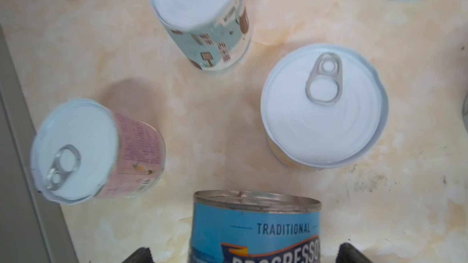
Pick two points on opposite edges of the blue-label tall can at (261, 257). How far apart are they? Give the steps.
Physical size ≈ 7.3 cm
Edge pixels: (188, 257), (320, 258)
Apparent size = √((320 − 188)² + (258 − 257)²) = 132 px
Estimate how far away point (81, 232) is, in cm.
19.8
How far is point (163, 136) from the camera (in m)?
0.200
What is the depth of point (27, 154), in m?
0.209
